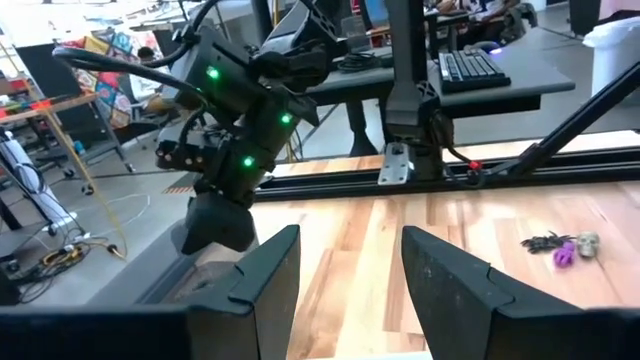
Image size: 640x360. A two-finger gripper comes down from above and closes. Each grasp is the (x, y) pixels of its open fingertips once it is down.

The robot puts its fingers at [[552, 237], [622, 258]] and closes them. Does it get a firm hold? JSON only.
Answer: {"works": true}

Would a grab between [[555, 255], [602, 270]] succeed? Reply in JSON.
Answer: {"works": false, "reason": "misses"}

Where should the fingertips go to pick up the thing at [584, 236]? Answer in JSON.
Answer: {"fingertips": [[563, 241], [609, 254]]}

